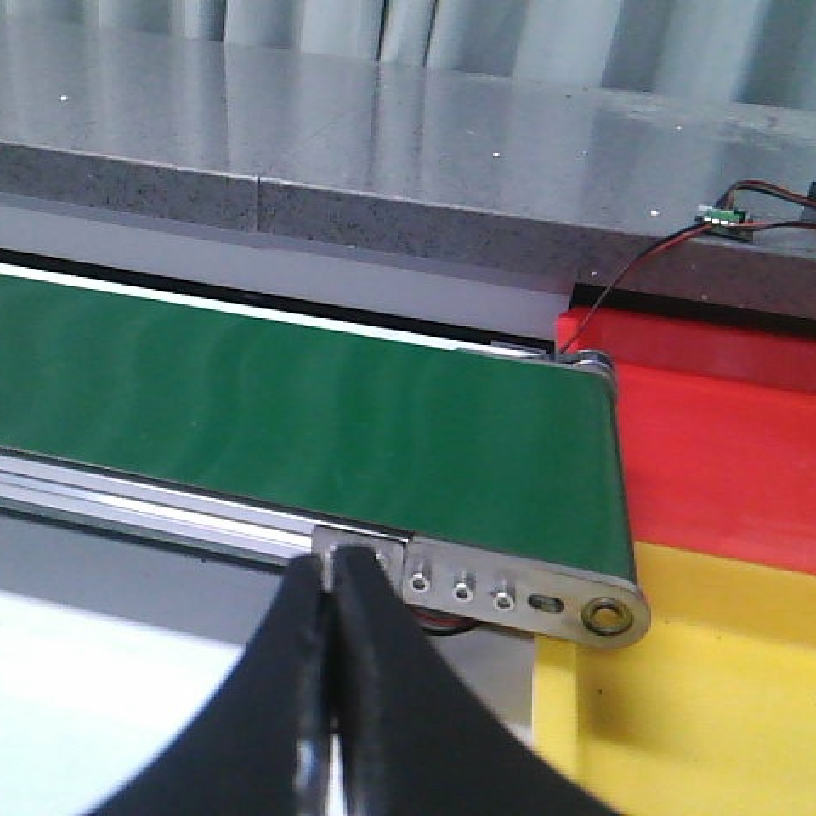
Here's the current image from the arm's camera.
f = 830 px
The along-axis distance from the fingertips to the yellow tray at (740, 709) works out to 16.1 centimetres.
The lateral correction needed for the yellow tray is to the right.
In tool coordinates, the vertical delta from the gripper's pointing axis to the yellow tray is 15.6 centimetres down.
